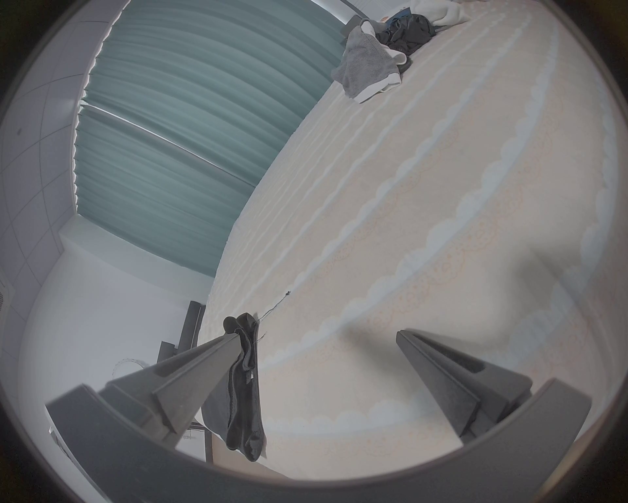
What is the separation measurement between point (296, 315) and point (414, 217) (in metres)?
0.152

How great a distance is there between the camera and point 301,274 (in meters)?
0.208

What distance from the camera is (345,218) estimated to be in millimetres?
183

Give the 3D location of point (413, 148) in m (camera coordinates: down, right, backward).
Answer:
(-0.101, 0.098, -0.137)

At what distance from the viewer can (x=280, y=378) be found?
0.158m

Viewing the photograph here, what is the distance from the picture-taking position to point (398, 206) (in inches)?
5.14

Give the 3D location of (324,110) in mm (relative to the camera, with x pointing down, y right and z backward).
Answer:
(-548, 43, -543)

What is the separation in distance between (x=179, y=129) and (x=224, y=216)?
102.0 cm

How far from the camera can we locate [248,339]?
22.5 centimetres

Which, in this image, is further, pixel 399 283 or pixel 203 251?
pixel 203 251

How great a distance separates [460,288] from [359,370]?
8.2 cm

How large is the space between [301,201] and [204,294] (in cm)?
246.3

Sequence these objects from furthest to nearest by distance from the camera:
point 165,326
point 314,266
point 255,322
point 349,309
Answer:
point 165,326 → point 255,322 → point 314,266 → point 349,309

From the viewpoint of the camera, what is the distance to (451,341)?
66 mm

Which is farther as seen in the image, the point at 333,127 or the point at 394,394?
the point at 333,127

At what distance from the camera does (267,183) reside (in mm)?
793

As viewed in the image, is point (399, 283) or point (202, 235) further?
point (202, 235)

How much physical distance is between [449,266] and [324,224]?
15.0 cm

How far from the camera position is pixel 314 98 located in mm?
1127

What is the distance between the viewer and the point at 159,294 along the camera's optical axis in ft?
5.744

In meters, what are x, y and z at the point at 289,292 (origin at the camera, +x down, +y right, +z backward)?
(0.053, -0.031, -0.214)

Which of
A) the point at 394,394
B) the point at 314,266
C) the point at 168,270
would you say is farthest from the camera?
the point at 168,270

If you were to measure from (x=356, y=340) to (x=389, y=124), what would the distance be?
9.97 inches
